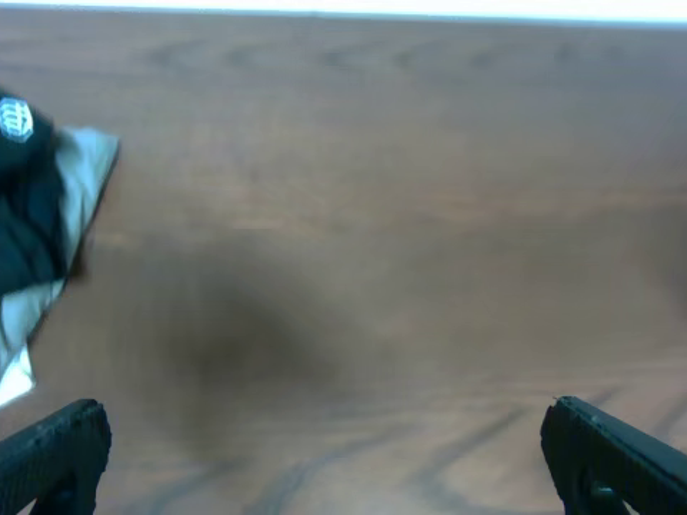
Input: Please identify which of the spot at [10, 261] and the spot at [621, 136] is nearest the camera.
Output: The spot at [10, 261] is closer.
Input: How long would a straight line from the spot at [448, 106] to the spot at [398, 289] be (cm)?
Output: About 25.8 centimeters.
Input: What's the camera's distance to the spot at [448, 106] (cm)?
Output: I'd estimate 54.5 centimeters.
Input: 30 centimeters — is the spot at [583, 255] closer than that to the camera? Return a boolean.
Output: False
